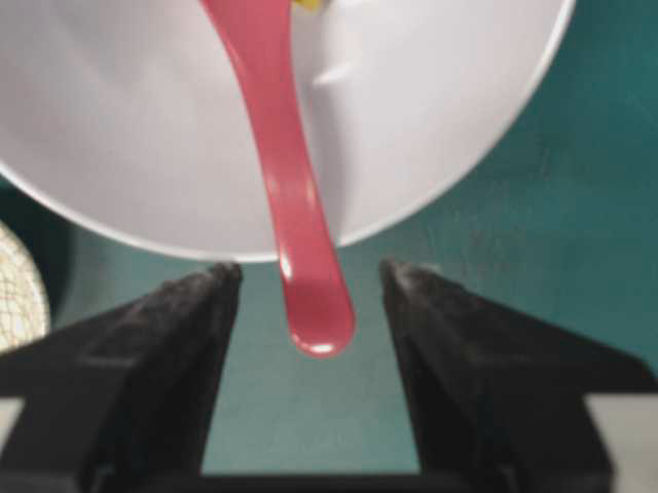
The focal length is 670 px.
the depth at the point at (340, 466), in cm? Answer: Approximately 28.9 centimeters.
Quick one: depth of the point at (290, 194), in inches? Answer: The point at (290, 194) sits about 7.0 inches away.
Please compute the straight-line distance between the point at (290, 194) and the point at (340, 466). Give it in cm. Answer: Approximately 15.5 centimeters.
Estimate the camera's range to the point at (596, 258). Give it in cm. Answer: 26.1 centimeters or so.
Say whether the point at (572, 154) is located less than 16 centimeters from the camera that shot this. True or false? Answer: false
